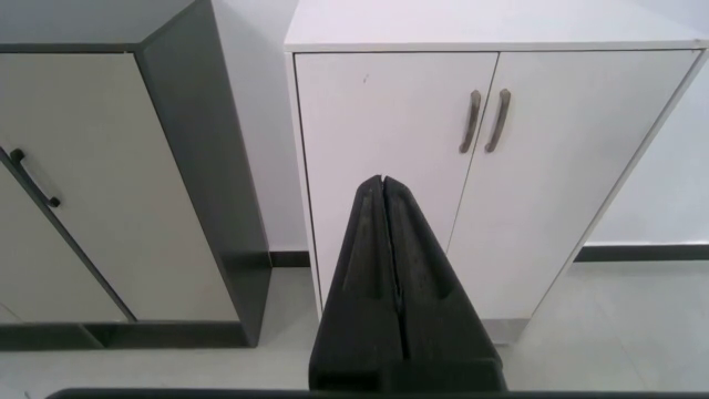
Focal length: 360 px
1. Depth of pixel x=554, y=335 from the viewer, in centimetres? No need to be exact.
about 96 centimetres
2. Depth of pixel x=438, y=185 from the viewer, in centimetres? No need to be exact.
about 56 centimetres
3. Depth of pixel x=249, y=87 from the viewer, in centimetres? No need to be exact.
about 74 centimetres
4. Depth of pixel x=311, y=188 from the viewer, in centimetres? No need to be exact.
about 56 centimetres
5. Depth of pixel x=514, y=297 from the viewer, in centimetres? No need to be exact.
about 77 centimetres
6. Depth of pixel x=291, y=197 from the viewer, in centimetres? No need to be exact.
about 94 centimetres
